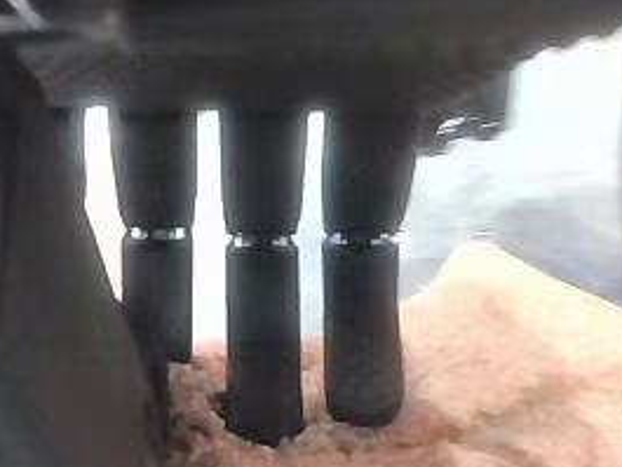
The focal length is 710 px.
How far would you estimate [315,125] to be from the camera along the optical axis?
0.13 meters

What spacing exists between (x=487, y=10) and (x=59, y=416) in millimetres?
49

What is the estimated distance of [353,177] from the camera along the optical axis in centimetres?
12.0

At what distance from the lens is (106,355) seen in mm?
71

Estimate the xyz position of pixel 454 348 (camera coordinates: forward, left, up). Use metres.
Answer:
(0.148, -0.028, -0.023)

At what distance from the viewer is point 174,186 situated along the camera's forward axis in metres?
0.12

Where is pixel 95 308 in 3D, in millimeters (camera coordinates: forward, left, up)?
(67, 21, -7)

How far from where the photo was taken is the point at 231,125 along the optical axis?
115 mm

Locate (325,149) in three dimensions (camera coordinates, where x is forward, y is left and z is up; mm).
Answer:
(124, -2, 14)

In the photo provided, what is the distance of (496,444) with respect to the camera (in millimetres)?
131

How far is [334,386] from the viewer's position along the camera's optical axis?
125 millimetres

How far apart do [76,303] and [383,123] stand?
66 millimetres

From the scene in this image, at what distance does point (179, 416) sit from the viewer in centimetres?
11.7

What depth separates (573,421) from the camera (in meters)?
0.14
